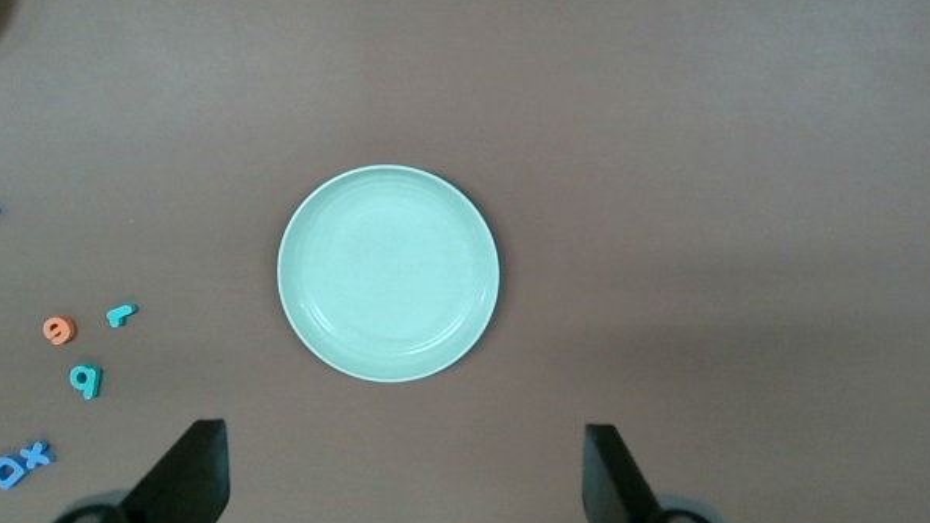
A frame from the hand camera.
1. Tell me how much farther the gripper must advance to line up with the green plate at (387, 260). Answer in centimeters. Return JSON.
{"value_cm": 39.4}
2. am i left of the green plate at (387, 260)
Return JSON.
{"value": false}
